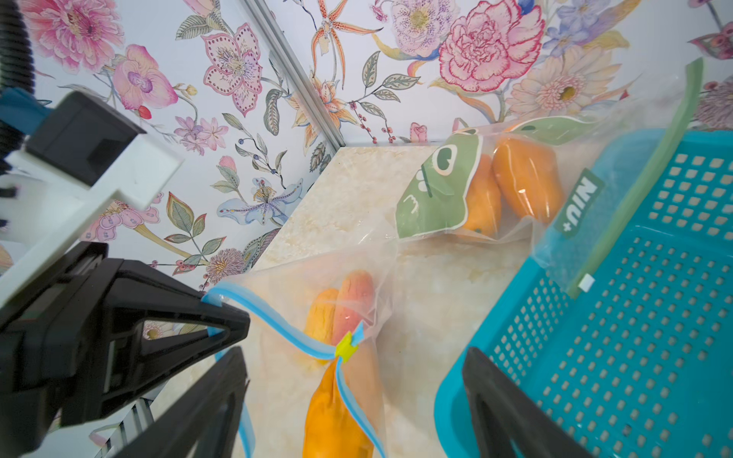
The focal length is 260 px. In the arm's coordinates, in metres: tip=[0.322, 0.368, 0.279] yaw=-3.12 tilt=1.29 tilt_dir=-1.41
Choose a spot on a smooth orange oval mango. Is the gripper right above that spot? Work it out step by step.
Smooth orange oval mango: at (525, 163)
Going straight down, the gripper lands at: (455, 435)
Offset right in the image ≈ 0.143 m
Offset up in the image ≈ 0.220 m
Image right, in the arm's axes = (cos(yaw), sin(yaw)) = (cos(-3.12), sin(-3.12)) = (-1.000, -0.022)
Image up, in the arm's axes = (-sin(yaw), cos(yaw)) = (0.022, -1.000)
Move = offset right · image right + offset up · image up = 0.143 · (-1.000, -0.022) + 0.220 · (0.022, -1.000) = (-0.138, -0.223) m
Goal = tip + move = (0.322, 0.368) + (-0.138, -0.223) = (0.184, 0.145) m
Length of the move = √((-0.138)² + (-0.223)²) = 0.262 m
Lined up (within 0.02 m)? 0.262 ≥ 0.02, so no
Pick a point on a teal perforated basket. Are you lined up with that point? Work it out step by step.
Teal perforated basket: at (619, 358)
Going straight down, the gripper lands at: (455, 435)
Offset right in the image ≈ 0.151 m
Offset up in the image ≈ 0.057 m
Image right, in the arm's axes = (cos(yaw), sin(yaw)) = (cos(-3.12), sin(-3.12)) = (-1.000, -0.022)
Image up, in the arm's axes = (-sin(yaw), cos(yaw)) = (0.022, -1.000)
Move = offset right · image right + offset up · image up = 0.151 · (-1.000, -0.022) + 0.057 · (0.022, -1.000) = (-0.150, -0.060) m
Goal = tip + move = (0.322, 0.368) + (-0.150, -0.060) = (0.172, 0.308) m
Length of the move = √((-0.150)² + (-0.060)²) = 0.162 m
Lined up (within 0.02 m)? 0.162 ≥ 0.02, so no
